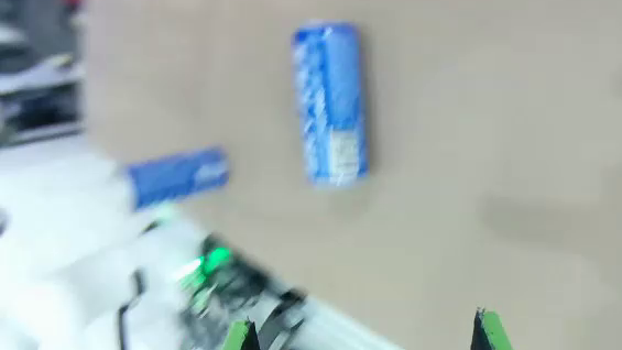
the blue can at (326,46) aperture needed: 52 millimetres
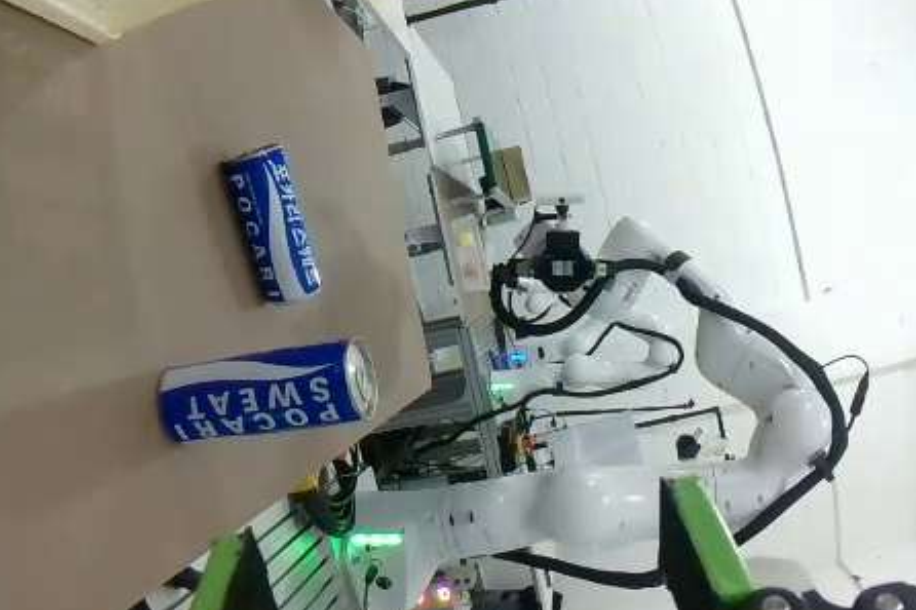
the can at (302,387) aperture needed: 49 millimetres
